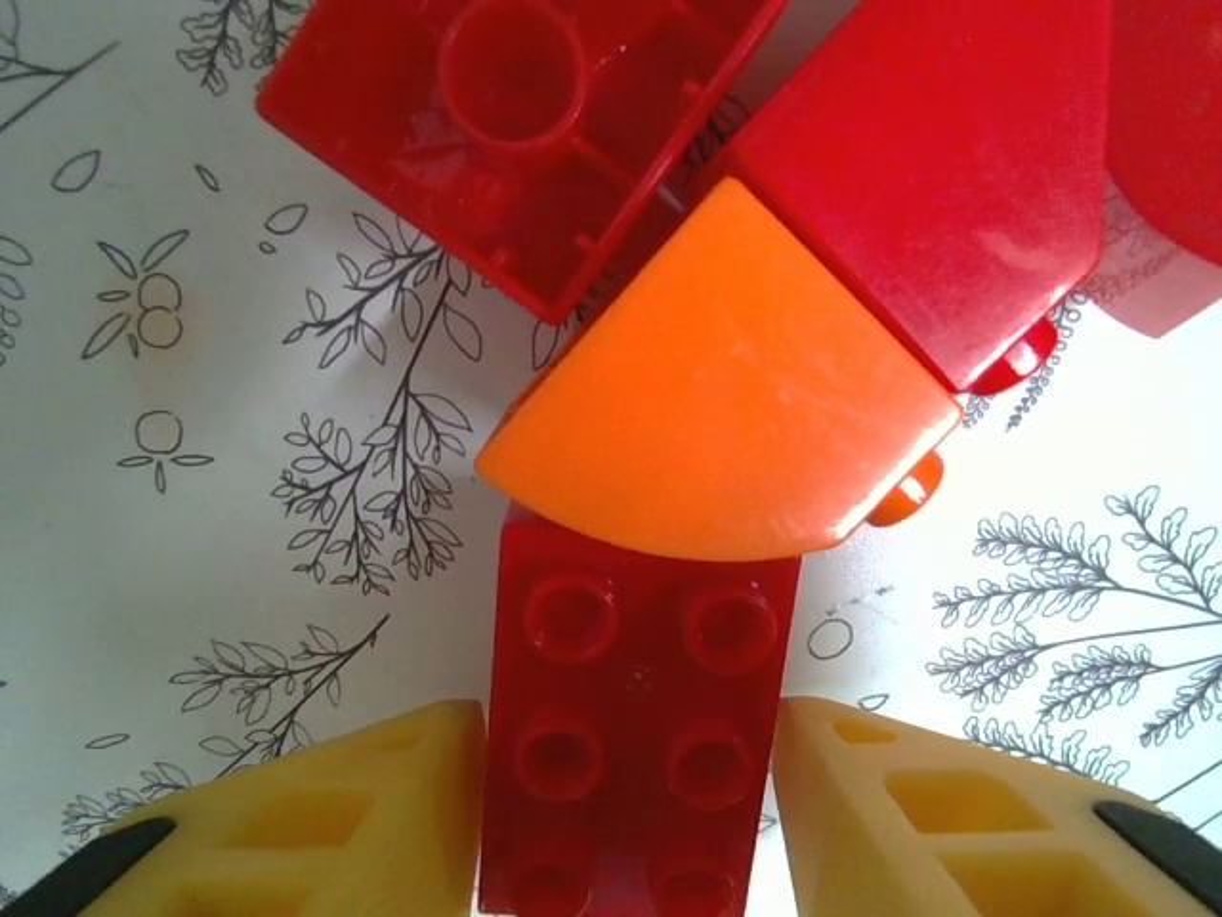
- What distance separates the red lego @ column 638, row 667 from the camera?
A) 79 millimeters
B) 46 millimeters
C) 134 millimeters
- A
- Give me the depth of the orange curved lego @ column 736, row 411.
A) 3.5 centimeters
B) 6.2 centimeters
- B
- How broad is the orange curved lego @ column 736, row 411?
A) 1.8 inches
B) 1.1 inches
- B
